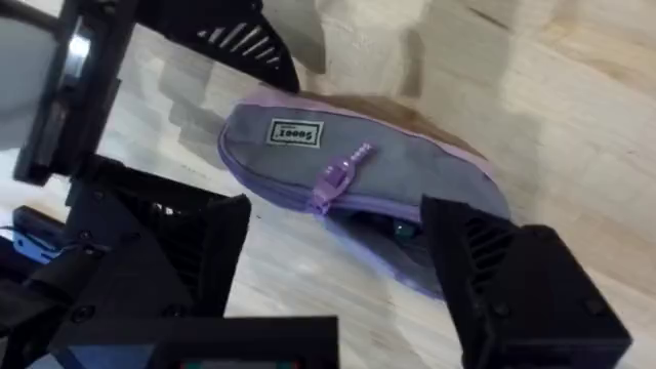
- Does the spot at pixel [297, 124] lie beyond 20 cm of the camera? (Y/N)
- Y.
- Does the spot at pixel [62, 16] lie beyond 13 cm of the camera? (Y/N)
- Y.
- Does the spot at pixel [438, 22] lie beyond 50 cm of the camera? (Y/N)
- N.
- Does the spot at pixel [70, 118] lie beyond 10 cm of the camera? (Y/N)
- Y.
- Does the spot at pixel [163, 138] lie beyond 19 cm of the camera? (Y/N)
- Y.
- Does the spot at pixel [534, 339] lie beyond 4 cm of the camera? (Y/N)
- Y.
